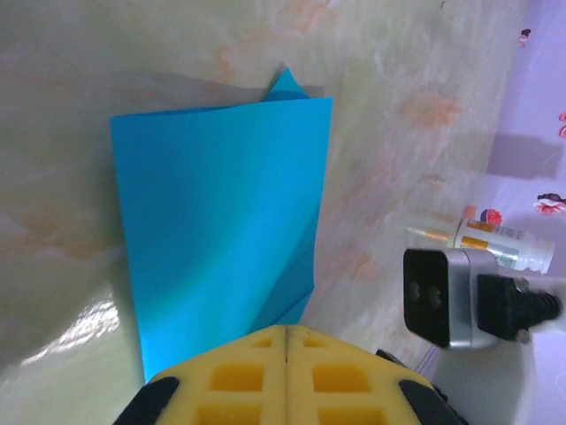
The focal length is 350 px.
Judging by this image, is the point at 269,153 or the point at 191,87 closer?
the point at 191,87

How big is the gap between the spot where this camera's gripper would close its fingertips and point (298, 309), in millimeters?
82

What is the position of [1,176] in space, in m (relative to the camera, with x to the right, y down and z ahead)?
(-0.057, -0.007, 0.069)

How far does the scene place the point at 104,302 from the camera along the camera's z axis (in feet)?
0.306

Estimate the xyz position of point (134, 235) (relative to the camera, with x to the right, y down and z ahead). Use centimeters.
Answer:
(-4.0, 0.6, 9.3)

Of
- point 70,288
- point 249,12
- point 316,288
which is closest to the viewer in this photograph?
point 70,288

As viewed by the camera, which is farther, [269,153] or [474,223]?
[474,223]

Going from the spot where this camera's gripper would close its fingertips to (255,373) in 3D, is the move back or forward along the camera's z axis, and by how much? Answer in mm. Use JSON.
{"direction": "back", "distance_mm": 25}

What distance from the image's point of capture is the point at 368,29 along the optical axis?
16.7 cm

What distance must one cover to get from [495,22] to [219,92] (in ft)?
1.288

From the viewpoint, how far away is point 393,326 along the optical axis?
13.18 inches

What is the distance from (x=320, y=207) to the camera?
171 mm

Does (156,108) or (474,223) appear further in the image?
(474,223)

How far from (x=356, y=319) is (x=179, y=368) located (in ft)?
0.658

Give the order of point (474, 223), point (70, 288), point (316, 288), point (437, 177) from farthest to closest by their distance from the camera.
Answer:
point (474, 223) → point (437, 177) → point (316, 288) → point (70, 288)

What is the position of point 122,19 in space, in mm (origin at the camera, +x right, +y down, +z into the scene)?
(-37, -45, 80)

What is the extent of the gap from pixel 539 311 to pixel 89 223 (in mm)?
157

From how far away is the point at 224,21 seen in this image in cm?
10.2

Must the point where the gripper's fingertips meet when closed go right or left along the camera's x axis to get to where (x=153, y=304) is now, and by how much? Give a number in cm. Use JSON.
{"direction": "left", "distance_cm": 4.0}

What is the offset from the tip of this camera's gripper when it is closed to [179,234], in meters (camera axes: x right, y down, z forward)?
(-0.032, -0.023, 0.008)

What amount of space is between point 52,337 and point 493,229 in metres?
0.500

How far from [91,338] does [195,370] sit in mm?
43

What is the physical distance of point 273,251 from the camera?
0.143 metres

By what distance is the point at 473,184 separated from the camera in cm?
49.2

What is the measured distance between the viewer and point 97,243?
0.290 feet

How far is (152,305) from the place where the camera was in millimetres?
103

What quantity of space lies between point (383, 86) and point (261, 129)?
10.7 cm
